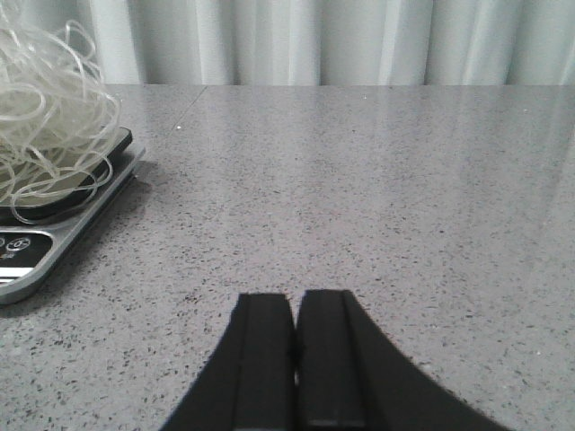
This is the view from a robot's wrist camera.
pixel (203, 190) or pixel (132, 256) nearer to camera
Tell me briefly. It looks like pixel (132, 256) is nearer.
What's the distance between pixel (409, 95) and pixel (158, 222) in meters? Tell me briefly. Best guess: 0.432 m.
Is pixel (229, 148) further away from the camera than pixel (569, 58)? no
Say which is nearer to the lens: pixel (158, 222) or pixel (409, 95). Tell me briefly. That's pixel (158, 222).
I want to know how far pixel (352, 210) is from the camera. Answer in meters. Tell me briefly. I'd say 0.326 m.
